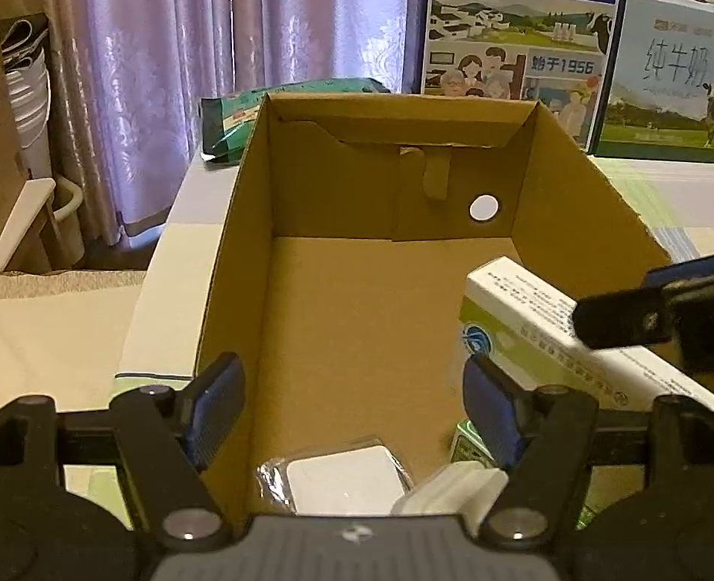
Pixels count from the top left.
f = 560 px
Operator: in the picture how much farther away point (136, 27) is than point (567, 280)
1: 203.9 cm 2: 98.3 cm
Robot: 2
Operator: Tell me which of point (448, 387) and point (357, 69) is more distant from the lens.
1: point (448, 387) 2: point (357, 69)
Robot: 2
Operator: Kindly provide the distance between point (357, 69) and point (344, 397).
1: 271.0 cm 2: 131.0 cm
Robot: 2
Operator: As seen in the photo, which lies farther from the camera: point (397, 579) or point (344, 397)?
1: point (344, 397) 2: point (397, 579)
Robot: 1
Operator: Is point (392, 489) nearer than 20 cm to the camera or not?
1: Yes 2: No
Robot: 2
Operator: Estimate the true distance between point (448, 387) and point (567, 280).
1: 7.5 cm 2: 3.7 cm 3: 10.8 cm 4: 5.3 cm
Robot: 3
